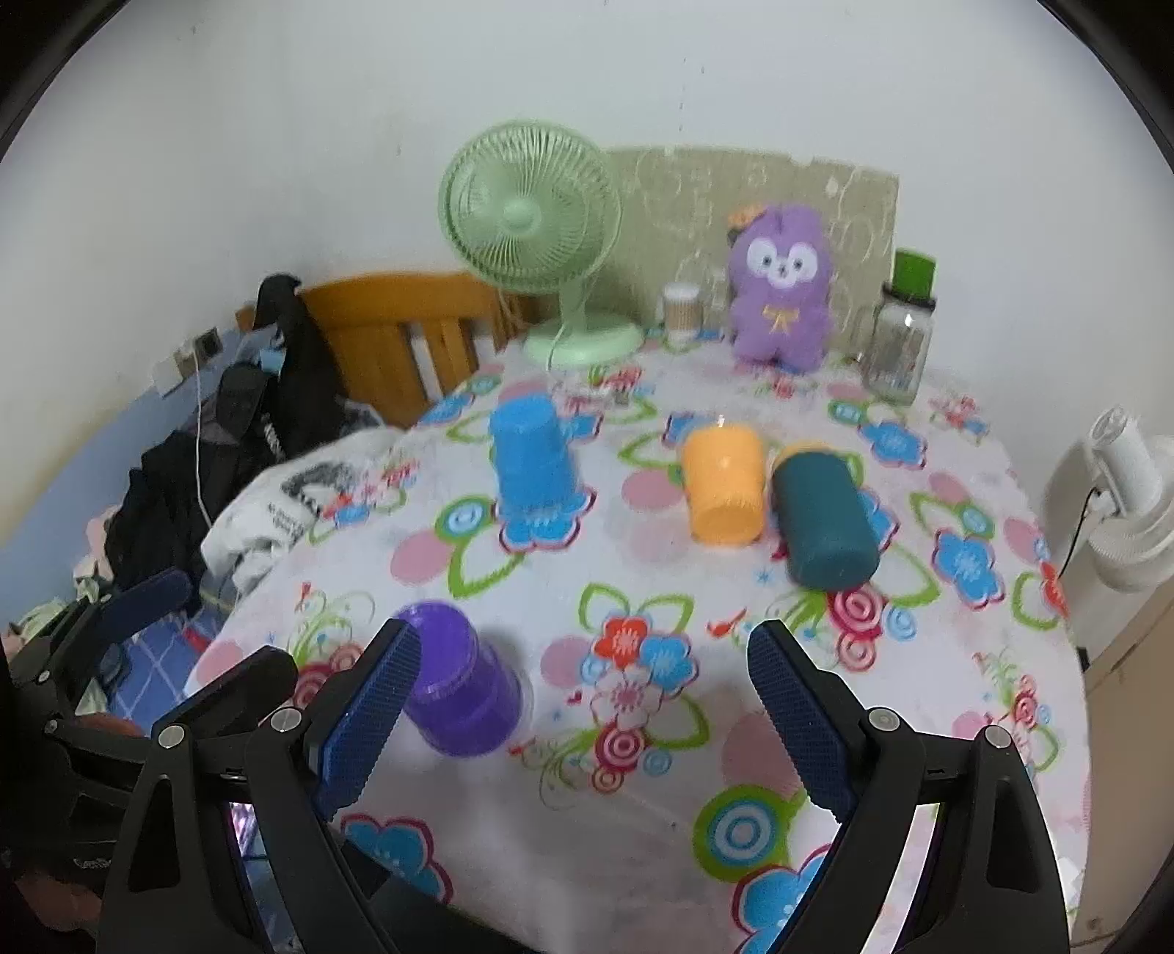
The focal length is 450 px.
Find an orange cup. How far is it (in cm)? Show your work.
Pixel: (723, 459)
Edges: (722, 424), (722, 545)
Size in the image = 545 − 424 = 121 px
Actual size ≈ 8.9 cm
Depth = focal length × actual size / size in the image = 450 × 8.9 / 121 = 33.1 cm
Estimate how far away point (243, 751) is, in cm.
5.9
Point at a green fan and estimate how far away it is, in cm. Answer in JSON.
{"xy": [527, 197], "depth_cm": 39.8}
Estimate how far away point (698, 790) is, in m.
0.199
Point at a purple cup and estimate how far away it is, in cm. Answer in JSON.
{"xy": [462, 704], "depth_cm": 19.4}
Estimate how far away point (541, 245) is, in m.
0.444
